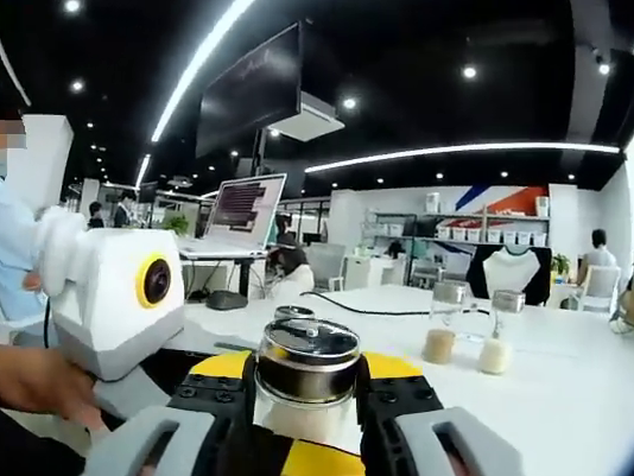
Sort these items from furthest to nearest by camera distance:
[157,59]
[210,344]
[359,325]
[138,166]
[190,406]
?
1. [138,166]
2. [157,59]
3. [359,325]
4. [210,344]
5. [190,406]

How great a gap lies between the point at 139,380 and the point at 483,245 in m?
1.390

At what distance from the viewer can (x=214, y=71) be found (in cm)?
251.6

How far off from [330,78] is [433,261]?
12.886ft

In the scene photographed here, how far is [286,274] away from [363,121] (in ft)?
9.152

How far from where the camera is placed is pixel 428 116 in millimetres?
3180

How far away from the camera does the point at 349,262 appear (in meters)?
3.686

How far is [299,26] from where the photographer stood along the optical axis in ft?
1.820

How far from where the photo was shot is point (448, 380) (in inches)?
10.31

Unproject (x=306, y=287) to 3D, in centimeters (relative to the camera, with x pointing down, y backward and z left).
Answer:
(46.4, -230.5, 9.3)

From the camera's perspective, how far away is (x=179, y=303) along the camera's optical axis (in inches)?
5.03

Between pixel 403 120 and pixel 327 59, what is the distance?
165.0 cm

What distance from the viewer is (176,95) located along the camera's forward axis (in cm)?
238.2

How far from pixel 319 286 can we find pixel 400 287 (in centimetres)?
154.6

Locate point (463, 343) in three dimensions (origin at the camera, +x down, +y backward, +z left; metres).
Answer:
(0.202, -0.393, -0.286)

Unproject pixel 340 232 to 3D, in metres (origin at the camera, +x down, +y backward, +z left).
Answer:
(-0.140, -5.861, -0.542)

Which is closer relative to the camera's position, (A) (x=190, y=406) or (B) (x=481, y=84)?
(A) (x=190, y=406)

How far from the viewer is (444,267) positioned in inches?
163.89

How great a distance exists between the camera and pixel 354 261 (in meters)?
3.635

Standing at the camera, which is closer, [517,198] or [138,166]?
[517,198]

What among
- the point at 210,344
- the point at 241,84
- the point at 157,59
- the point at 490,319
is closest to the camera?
the point at 210,344

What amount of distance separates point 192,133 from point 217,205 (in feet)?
14.157

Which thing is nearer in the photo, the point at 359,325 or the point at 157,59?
the point at 359,325
